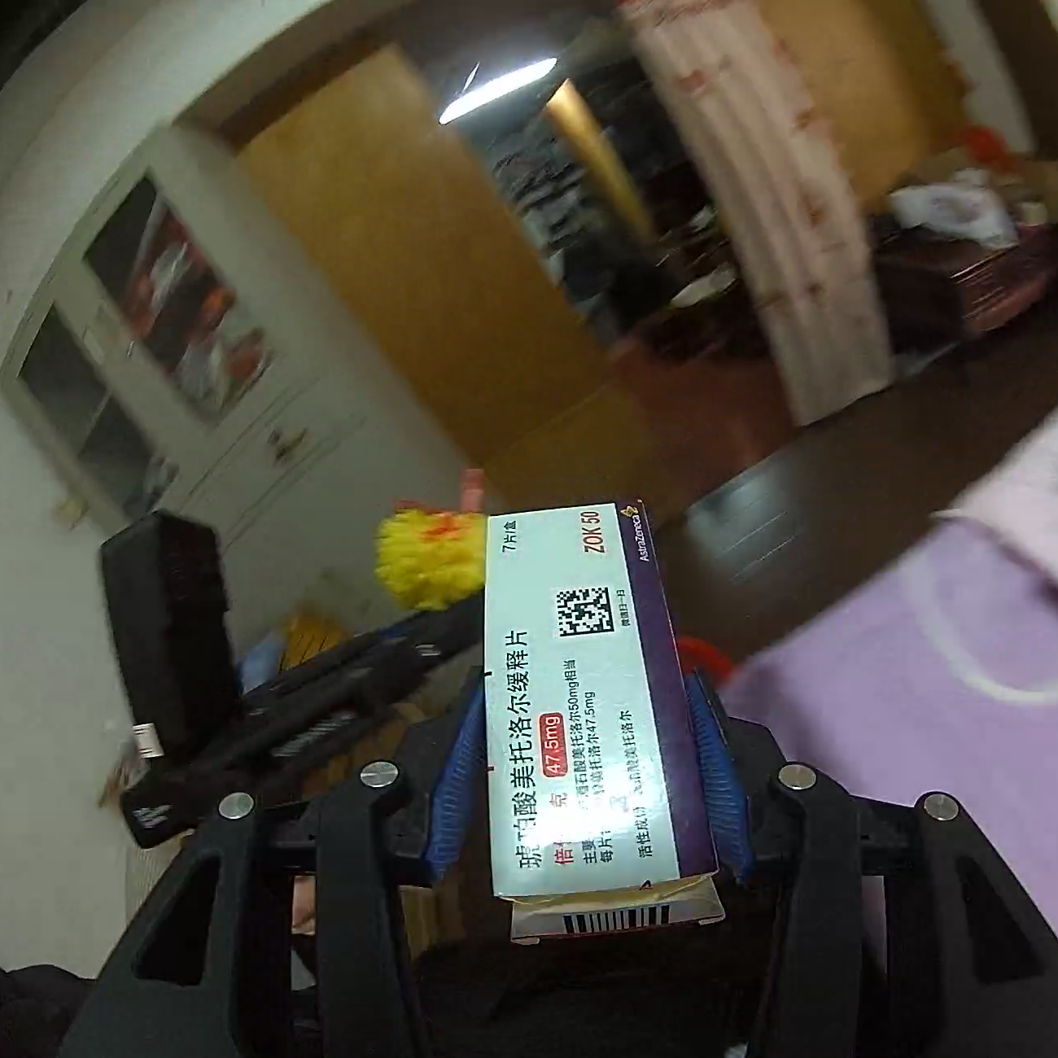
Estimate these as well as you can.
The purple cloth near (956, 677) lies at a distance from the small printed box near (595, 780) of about 0.194 m.
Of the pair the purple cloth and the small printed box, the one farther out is the purple cloth.
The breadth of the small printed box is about 0.046 m.
